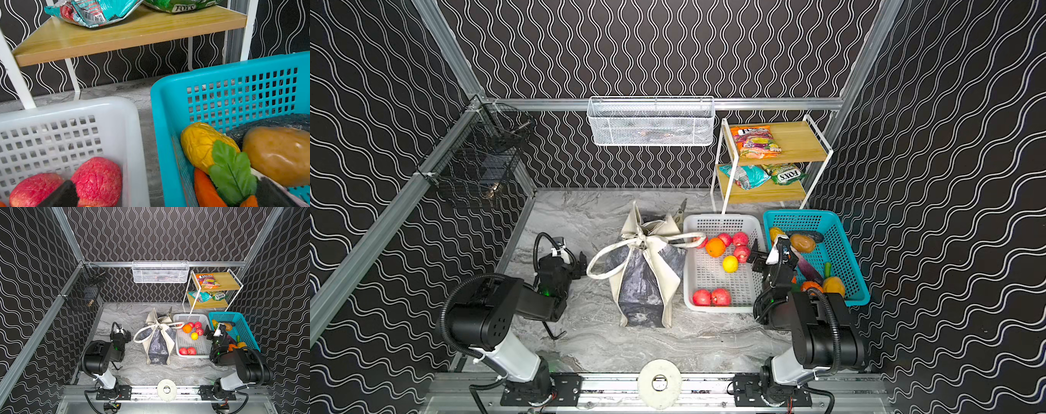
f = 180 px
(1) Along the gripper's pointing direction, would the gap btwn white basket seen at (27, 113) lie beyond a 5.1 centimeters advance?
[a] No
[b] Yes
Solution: b
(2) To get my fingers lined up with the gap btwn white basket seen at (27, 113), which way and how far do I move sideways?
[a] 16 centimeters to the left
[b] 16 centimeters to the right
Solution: a
